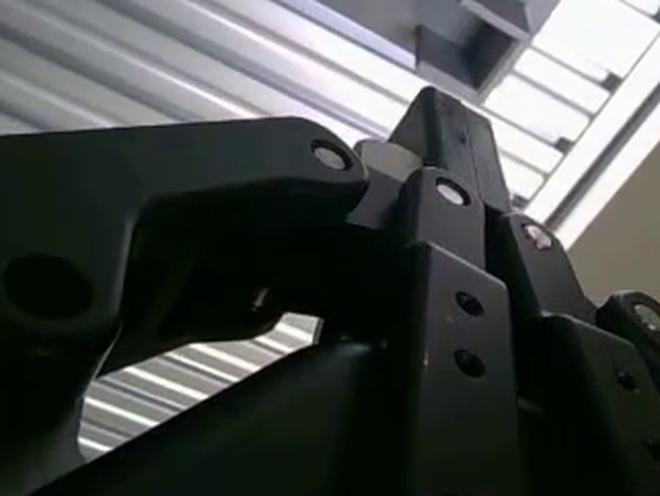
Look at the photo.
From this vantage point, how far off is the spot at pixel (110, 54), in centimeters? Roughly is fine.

The spot at pixel (110, 54) sits about 39 centimeters away.

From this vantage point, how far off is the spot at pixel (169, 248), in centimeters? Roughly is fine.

The spot at pixel (169, 248) sits about 9 centimeters away.

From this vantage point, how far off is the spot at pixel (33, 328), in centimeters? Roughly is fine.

The spot at pixel (33, 328) sits about 7 centimeters away.

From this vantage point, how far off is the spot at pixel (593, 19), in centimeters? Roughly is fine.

The spot at pixel (593, 19) sits about 35 centimeters away.

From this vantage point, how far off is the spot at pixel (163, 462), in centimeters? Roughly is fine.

The spot at pixel (163, 462) sits about 7 centimeters away.

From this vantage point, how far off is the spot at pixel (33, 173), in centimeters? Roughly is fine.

The spot at pixel (33, 173) sits about 8 centimeters away.

